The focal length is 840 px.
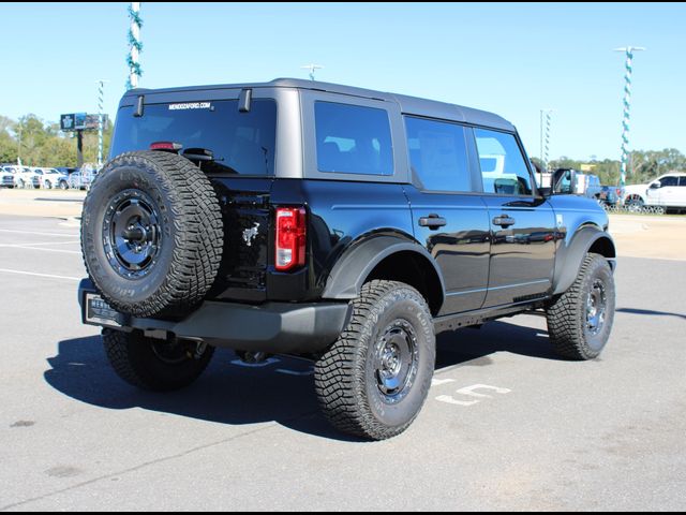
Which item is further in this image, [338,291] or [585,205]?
[585,205]

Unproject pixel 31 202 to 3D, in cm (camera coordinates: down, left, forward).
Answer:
(-253, 1428, 3862)

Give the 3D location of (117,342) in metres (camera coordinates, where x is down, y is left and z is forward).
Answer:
(0.58, 1.53, 5.71)

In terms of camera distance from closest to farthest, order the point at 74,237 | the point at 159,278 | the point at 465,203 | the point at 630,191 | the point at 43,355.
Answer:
the point at 159,278 → the point at 465,203 → the point at 43,355 → the point at 74,237 → the point at 630,191

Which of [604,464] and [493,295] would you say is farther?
[493,295]

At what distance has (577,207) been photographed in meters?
7.26

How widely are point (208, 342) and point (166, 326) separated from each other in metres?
0.29

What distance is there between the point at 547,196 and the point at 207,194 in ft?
10.9

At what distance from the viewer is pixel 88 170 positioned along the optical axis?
6012cm

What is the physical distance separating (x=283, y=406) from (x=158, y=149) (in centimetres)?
191

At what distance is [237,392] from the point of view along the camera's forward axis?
19.8ft

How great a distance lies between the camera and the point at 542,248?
21.9 ft

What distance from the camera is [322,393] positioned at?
471cm

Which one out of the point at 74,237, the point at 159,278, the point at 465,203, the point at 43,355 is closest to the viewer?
the point at 159,278

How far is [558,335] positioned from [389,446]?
280 centimetres

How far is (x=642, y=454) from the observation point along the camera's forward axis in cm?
473

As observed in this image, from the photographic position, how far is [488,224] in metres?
5.98

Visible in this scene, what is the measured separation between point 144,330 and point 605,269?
14.2ft

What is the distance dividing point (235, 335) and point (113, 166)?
1.19m

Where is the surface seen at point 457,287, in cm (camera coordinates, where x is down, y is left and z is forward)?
(20, -77, 570)

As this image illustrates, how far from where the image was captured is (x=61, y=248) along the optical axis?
16.7 metres

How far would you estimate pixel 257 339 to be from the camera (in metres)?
4.45
